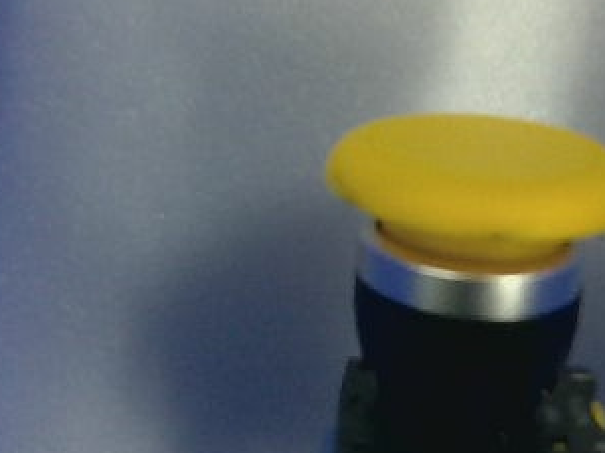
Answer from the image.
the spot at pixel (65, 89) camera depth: 16.0 cm
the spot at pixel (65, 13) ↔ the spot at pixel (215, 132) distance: 3.1 cm
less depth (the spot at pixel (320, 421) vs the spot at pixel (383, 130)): the spot at pixel (383, 130)
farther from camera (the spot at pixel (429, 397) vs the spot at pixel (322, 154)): the spot at pixel (322, 154)
